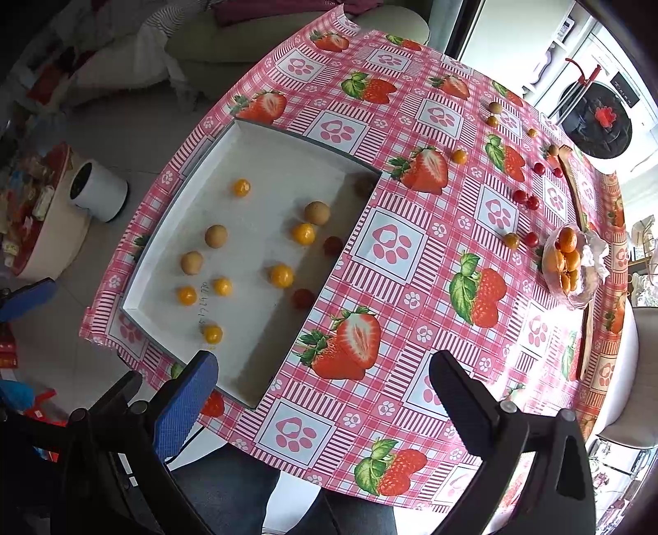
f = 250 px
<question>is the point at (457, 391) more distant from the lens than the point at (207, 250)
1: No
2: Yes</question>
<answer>1: No</answer>
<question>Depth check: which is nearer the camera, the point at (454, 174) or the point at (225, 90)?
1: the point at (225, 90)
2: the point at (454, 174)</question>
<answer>2: the point at (454, 174)</answer>
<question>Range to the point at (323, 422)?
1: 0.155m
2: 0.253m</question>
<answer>2: 0.253m</answer>
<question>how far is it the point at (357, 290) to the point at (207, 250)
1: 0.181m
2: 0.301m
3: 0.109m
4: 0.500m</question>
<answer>1: 0.181m</answer>
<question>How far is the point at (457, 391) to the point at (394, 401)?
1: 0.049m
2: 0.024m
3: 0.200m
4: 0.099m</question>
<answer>3: 0.200m</answer>
